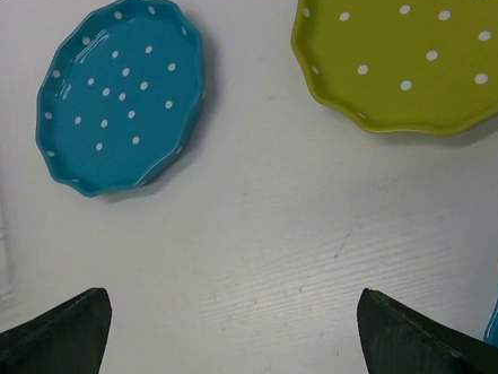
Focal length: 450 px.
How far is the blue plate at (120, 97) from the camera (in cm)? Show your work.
Physical size ≈ 19.0 cm
Edges: (81, 193), (162, 2)
Size in the image = √((162 - 81)² + (193 - 2)²) = 207 px
Distance = focal length × physical size / size in the image = 450 × 19.0 / 207 = 41.3 cm
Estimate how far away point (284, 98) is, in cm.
35.8
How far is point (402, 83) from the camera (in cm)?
31.1
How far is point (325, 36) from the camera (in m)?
0.341
